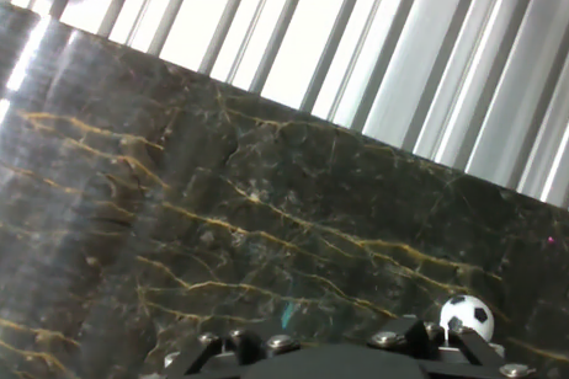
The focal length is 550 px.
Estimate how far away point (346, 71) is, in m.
0.41
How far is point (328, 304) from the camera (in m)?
0.39
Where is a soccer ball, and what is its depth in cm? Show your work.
Position in the image: (467, 313)
Edges: (441, 309), (492, 322)
Span in the image = √((492 − 441)² + (322 − 309)²) = 53 px
Real span ≈ 3.3 cm
Distance from the camera = focal length × real span / span in the image = 550 × 3.3 / 53 = 34.2 cm
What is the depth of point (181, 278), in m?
0.39
